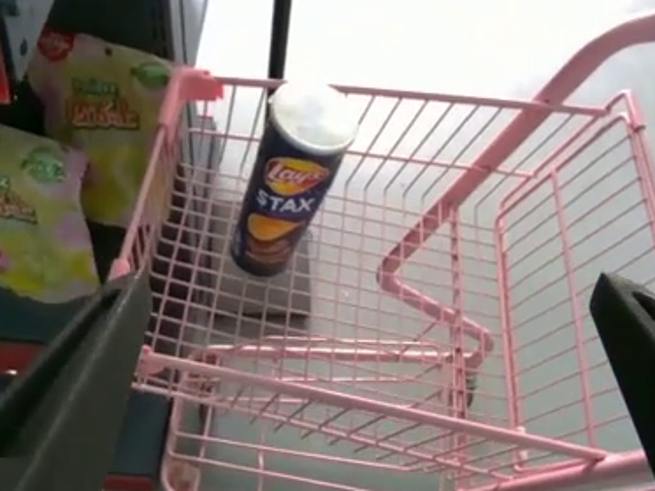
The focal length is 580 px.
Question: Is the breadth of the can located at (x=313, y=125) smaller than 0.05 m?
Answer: Nope.

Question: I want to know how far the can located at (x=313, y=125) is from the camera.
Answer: 17.2 in.

